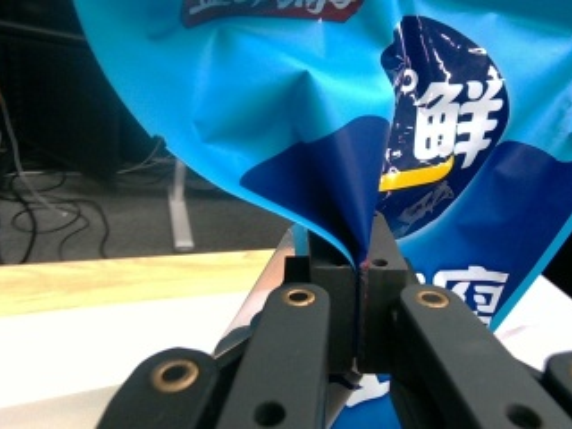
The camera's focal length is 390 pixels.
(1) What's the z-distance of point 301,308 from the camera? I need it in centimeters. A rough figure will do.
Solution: approx. 7 cm
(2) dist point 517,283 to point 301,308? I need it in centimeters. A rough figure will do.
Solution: approx. 10 cm
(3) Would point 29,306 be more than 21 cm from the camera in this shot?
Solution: yes
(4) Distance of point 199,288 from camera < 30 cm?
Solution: no
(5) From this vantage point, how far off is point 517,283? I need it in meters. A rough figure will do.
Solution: approx. 0.13 m
